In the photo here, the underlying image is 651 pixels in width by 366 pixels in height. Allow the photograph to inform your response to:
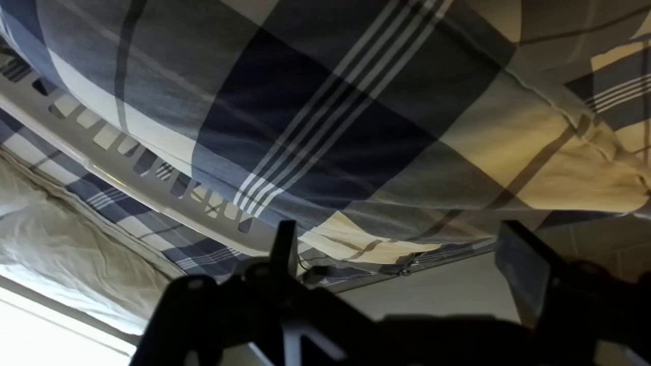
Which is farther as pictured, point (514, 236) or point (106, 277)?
point (106, 277)

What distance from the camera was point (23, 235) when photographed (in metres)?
0.863

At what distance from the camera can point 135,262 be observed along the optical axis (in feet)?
3.383

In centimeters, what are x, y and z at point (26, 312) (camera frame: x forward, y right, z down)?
(110.7, -89.0, 37.9)

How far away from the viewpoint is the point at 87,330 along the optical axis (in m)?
1.175

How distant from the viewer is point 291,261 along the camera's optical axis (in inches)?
5.27

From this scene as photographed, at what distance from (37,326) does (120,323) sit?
10.06 inches

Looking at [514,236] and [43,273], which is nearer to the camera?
[514,236]

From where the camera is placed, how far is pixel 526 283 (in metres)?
0.136

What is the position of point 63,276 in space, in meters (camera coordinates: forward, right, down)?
(0.945, -0.666, 0.231)

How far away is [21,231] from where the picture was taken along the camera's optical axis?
0.857 metres

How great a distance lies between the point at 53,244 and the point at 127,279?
19.8cm

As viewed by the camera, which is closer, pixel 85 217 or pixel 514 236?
pixel 514 236

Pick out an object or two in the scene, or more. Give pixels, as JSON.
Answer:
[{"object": "pillow", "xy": [304, 116]}]

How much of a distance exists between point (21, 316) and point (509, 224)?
142.0cm

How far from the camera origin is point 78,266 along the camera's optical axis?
941 mm

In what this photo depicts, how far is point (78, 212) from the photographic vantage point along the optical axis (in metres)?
0.897

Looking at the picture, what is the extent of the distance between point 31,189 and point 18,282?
0.386 meters
